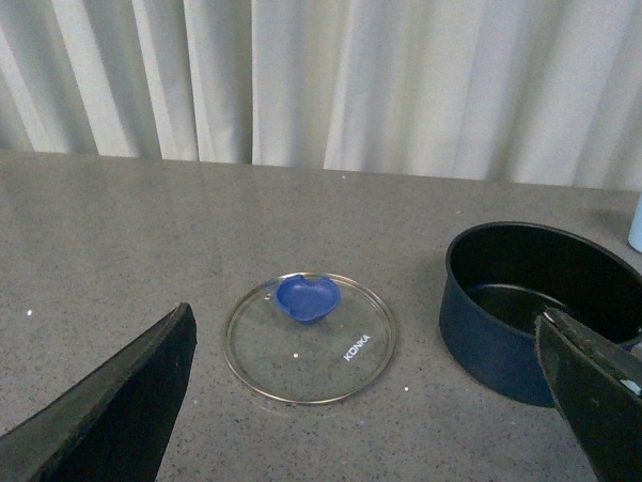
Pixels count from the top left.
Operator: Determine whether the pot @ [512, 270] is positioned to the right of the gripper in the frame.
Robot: yes
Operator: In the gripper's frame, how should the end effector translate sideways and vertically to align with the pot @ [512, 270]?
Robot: right: 199 millimeters; down: 200 millimeters
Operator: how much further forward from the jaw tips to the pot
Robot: 304 millimeters
